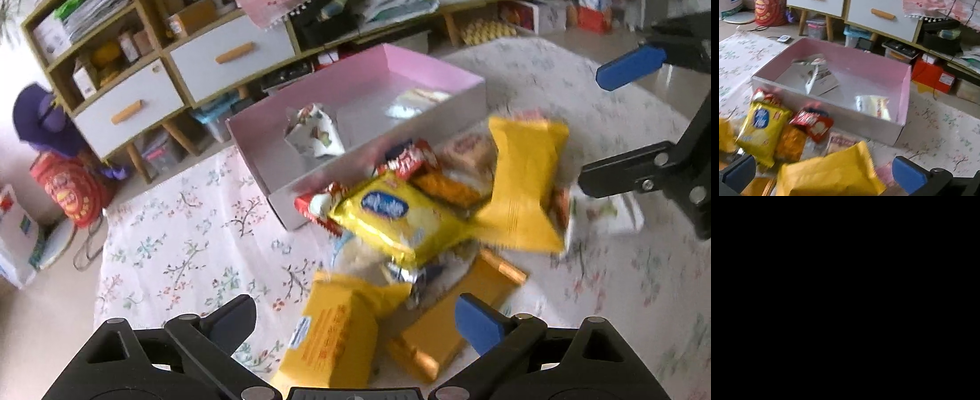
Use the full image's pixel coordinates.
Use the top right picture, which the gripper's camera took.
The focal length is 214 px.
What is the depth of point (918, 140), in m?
0.327
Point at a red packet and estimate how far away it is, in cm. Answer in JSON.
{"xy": [815, 123], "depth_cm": 29.1}
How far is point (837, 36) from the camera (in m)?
1.249
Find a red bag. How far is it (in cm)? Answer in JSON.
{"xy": [766, 2], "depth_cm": 128.3}
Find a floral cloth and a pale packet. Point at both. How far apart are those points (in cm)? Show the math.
Floral cloth: at (954, 138), depth: about 33.6 cm
Pale packet: at (872, 106), depth: about 34.7 cm
Difference in the image plane: about 16.9 cm
Depth difference = 34.7 - 33.6 = 1.1 cm
Distance = sqrt(difference in the image plane^2 + depth difference^2) = sqrt(16.9^2 + 1.1^2) = 16.9 cm
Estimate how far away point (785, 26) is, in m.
1.387
